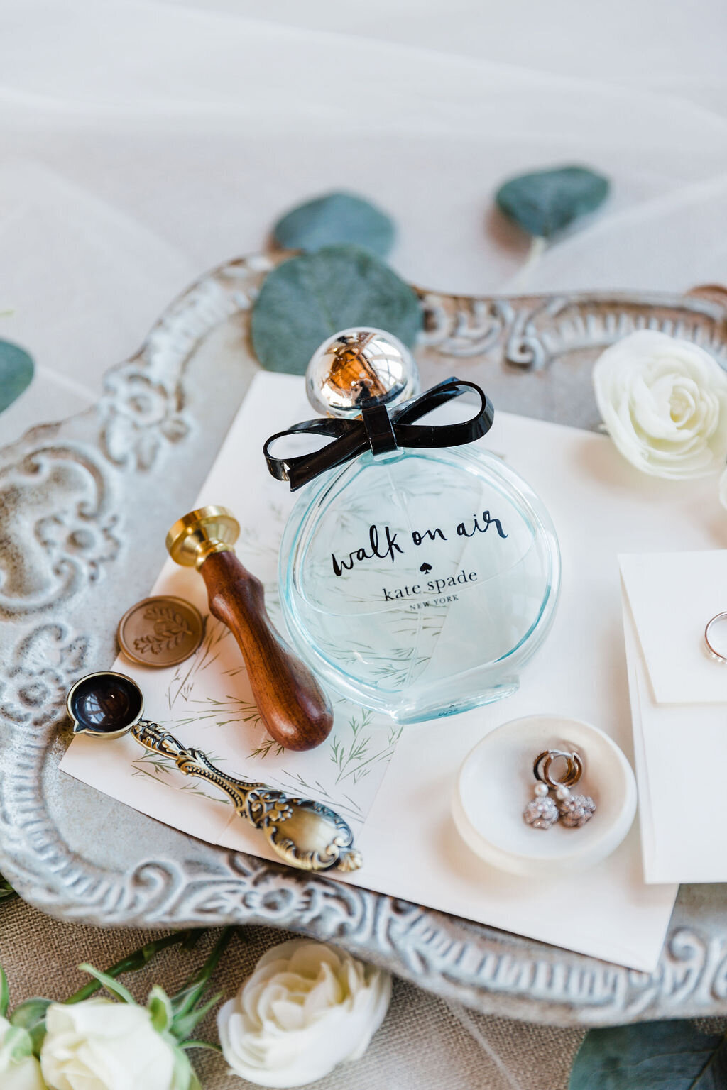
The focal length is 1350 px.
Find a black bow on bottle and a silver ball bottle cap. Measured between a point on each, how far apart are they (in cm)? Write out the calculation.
Black bow on bottle: at (380, 433), depth ≈ 43.2 cm
Silver ball bottle cap: at (360, 373), depth ≈ 42.8 cm
Difference across the image ≈ 2.0 cm
Depth difference = 43.2 - 42.8 = 0.4 cm
Straight-line distance = √(difference across the image² + depth difference²) = √(2.0² + 0.4²) = 2.0 cm
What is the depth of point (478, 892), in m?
0.419
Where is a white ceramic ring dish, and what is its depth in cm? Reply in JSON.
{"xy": [513, 789], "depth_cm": 42.6}
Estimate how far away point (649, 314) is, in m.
0.523
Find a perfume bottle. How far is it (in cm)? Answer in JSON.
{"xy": [409, 541], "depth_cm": 45.3}
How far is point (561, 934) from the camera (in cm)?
40.9
